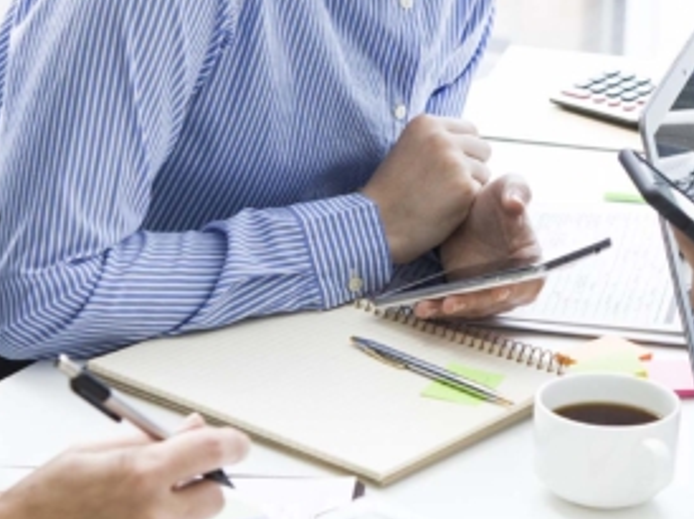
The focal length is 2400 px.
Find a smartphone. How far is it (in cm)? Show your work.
Pixel: (485, 277)
Edges: (371, 302), (611, 244)
Size in pixels = sqrt((611 - 371)**2 + (302 - 244)**2) = 247 px
Actual size ~ 14.7 cm
Depth = focal length * actual size / size in pixels = 2400 * 14.7 / 247 = 142.8 cm
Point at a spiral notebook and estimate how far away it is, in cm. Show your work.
Pixel: (340, 383)
Edges: (92, 368), (558, 373)
Size in pixels = sqrt((558 - 92)**2 + (373 - 368)**2) = 466 px
Actual size ~ 26.3 cm
Depth = focal length * actual size / size in pixels = 2400 * 26.3 / 466 = 135.5 cm
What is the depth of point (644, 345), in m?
1.456
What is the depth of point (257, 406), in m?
1.327
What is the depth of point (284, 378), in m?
1.364
